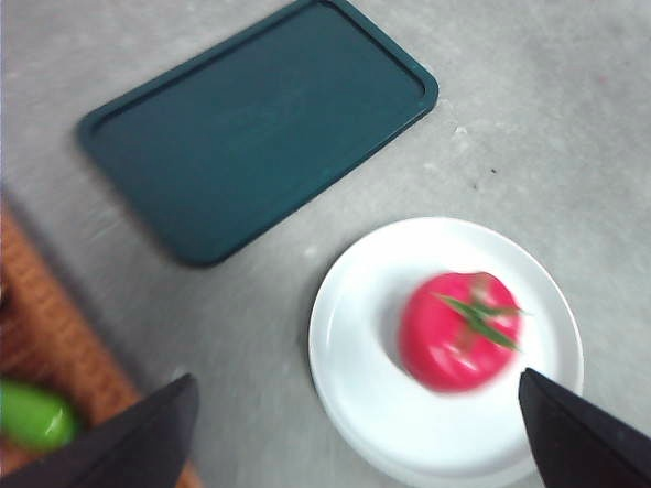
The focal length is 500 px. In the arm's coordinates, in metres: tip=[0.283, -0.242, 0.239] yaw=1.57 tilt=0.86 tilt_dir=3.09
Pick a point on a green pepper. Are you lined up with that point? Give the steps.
Green pepper: at (38, 419)
Spot straight below the gripper: (343, 477)
Error right in the image ~ -0.166 m
Error up in the image ~ 0.025 m
Image right, in the arm's axes = (cos(yaw), sin(yaw)) = (cos(1.57), sin(1.57)) = (0.001, 1.000)
Image up, in the arm's axes = (-sin(yaw), cos(yaw)) = (-1.000, 0.001)
Move = error right * image right + error up * image up = -0.166 * (0.001, 1.000) + 0.025 * (-1.000, 0.001) = (-0.025, -0.166) m
Target = tip + move = (0.283, -0.242) + (-0.025, -0.166) = (0.258, -0.408) m
Length of the move = sqrt((-0.025)**2 + (-0.166)**2) = 0.168 m
Lined up (within 0.02 m)? 0.168 >= 0.02, so no
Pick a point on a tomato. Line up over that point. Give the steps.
Tomato: at (460, 318)
Spot straight below the gripper: (343, 477)
Error right in the image ~ 0.068 m
Error up in the image ~ 0.080 m
Image right, in the arm's axes = (cos(yaw), sin(yaw)) = (cos(1.57), sin(1.57)) = (0.001, 1.000)
Image up, in the arm's axes = (-sin(yaw), cos(yaw)) = (-1.000, 0.001)
Move = error right * image right + error up * image up = 0.068 * (0.001, 1.000) + 0.080 * (-1.000, 0.001) = (-0.080, 0.068) m
Target = tip + move = (0.283, -0.242) + (-0.080, 0.068) = (0.203, -0.174) m
Length of the move = sqrt((-0.080)**2 + 0.068**2) = 0.105 m
Lined up before moving (within 0.02 m)? 0.105 >= 0.02, so no
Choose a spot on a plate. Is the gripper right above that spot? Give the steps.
Plate: at (460, 443)
Spot straight below the gripper: (343, 477)
Error right in the image ~ 0.076 m
Error up in the image ~ 0.020 m
Image right, in the arm's axes = (cos(yaw), sin(yaw)) = (cos(1.57), sin(1.57)) = (0.001, 1.000)
Image up, in the arm's axes = (-sin(yaw), cos(yaw)) = (-1.000, 0.001)
Move = error right * image right + error up * image up = 0.076 * (0.001, 1.000) + 0.020 * (-1.000, 0.001) = (-0.020, 0.076) m
Target = tip + move = (0.283, -0.242) + (-0.020, 0.076) = (0.263, -0.166) m
Length of the move = sqrt((-0.020)**2 + 0.076**2) = 0.079 m
Lined up (within 0.02 m)? 0.079 >= 0.02, so no
